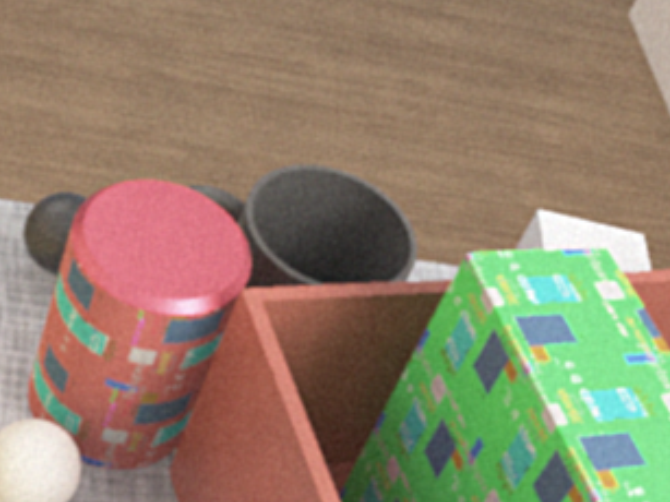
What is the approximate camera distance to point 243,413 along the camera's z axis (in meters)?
0.57

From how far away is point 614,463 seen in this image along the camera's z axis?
0.50m

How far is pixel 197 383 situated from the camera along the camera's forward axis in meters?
0.62

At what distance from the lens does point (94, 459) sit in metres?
0.63

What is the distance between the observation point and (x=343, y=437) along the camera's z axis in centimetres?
66.5

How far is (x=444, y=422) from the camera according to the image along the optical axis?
56.6 centimetres

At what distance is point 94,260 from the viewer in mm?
571

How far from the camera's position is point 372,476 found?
0.62 m
